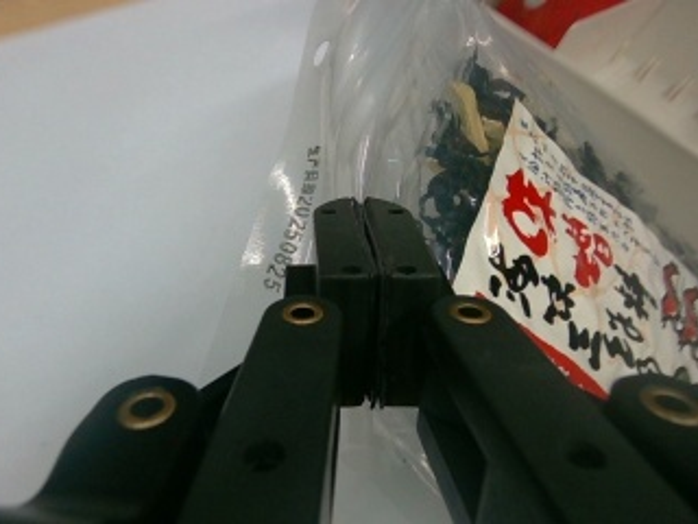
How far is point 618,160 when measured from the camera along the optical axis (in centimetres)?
25.9

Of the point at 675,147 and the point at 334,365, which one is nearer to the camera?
the point at 334,365

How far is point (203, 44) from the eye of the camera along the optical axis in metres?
0.291

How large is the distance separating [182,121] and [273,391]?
229mm

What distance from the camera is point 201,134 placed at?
25.0 cm

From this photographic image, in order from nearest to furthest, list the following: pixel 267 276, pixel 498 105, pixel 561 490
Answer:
pixel 561 490 → pixel 498 105 → pixel 267 276

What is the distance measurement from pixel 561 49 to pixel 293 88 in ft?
0.501

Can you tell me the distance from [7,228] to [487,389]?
219mm

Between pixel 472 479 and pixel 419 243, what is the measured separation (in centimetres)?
4.5

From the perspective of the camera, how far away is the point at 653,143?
0.239 m

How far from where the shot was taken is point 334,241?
98mm

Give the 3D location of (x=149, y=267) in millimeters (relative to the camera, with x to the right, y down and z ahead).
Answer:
(-87, 2, 203)

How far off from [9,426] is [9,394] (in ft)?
0.040

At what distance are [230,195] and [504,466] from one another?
0.656 feet

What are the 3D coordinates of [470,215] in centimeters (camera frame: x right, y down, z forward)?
(3.3, -1.3, 13.3)

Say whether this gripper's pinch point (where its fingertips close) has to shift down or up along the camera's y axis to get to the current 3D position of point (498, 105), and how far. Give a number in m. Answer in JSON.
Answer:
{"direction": "up", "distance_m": 0.051}

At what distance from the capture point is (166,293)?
0.647 ft

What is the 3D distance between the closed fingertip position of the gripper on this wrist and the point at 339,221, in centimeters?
0.5

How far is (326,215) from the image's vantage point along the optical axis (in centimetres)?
11.4

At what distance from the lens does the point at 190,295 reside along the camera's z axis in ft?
0.649

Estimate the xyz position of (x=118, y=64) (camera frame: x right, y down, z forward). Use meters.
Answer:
(-0.134, -0.115, 0.268)

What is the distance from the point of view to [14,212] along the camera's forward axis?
20.4cm

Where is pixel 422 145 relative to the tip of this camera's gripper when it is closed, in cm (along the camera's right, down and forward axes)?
(2.4, -3.4, 5.0)

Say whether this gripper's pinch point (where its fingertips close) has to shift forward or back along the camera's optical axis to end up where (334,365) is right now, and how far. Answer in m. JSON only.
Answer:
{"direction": "back", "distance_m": 0.041}

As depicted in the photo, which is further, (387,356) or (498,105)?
(498,105)

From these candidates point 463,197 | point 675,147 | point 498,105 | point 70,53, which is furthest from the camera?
point 70,53

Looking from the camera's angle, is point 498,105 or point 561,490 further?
point 498,105
